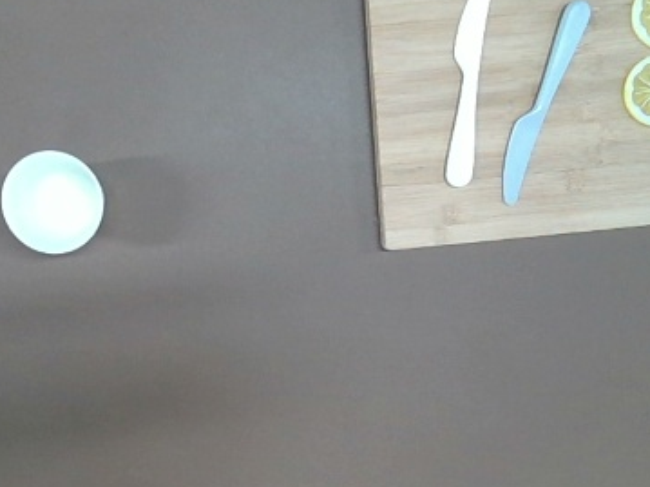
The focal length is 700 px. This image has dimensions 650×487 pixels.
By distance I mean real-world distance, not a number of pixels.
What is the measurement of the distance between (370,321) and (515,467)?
0.20 meters

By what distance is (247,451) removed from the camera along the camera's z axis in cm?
63.1

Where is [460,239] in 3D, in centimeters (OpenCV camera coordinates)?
(11.6, -0.2, 62.6)

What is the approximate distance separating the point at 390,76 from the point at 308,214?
0.13m

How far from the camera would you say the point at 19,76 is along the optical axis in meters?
0.58

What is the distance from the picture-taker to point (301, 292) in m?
0.62

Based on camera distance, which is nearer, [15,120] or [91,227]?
[91,227]

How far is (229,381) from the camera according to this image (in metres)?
0.62

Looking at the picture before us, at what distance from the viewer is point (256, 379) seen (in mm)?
626

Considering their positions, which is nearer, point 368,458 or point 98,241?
point 98,241

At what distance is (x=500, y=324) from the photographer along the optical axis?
652mm

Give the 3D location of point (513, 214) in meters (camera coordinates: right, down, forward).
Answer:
(0.160, -0.024, 0.630)

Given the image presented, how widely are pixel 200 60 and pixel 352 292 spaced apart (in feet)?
0.78

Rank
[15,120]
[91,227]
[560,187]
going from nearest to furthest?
1. [91,227]
2. [15,120]
3. [560,187]

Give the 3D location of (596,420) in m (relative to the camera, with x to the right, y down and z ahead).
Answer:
(0.252, 0.167, 0.674)

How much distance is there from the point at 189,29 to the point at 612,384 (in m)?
0.50

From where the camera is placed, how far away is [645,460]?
68.5 cm

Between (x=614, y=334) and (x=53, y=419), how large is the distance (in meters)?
0.52

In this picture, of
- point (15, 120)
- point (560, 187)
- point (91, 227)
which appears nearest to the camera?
point (91, 227)

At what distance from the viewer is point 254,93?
0.60 meters

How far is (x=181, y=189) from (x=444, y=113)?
231mm

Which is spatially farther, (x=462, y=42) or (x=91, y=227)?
(x=462, y=42)

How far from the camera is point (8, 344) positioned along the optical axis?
593 mm
